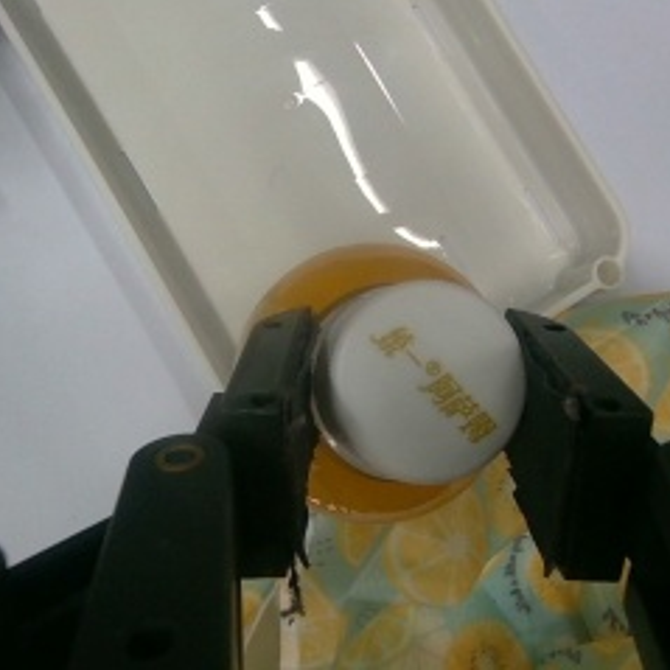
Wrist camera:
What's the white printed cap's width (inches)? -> 1.3
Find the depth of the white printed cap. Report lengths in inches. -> 3.6
